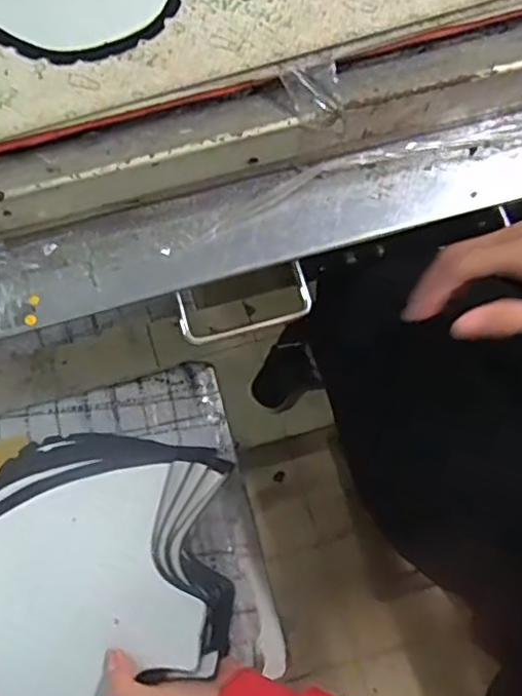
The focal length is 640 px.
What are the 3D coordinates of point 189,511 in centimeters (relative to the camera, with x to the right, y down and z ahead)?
(-5.6, 12.7, 49.4)

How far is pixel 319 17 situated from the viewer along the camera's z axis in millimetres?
422

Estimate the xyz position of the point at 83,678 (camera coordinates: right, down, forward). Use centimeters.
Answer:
(-12.8, 23.8, 45.8)

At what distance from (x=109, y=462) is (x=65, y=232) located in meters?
0.184

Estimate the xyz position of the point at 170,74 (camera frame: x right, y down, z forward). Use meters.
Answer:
(-0.060, -0.178, 0.404)

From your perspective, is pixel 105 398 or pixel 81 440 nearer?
pixel 81 440

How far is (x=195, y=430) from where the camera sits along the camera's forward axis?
2.075ft

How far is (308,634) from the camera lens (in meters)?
1.165

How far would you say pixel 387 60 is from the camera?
435mm

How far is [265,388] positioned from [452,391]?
66.5 cm

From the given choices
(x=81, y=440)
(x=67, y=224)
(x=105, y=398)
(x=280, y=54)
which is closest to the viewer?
(x=280, y=54)

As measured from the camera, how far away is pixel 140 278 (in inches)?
18.41

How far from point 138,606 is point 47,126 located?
0.339 meters

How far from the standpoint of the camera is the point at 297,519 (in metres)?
1.203

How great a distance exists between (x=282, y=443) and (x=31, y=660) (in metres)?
0.787

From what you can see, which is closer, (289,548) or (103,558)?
(103,558)

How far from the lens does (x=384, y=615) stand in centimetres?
118.0

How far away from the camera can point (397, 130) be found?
18.98 inches

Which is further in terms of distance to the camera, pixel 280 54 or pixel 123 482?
pixel 123 482

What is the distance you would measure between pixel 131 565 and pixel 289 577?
0.752m

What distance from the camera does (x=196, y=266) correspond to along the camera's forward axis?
0.468 meters

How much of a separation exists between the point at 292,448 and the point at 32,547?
78.0 cm

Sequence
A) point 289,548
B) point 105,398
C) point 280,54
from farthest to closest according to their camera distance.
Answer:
1. point 289,548
2. point 105,398
3. point 280,54
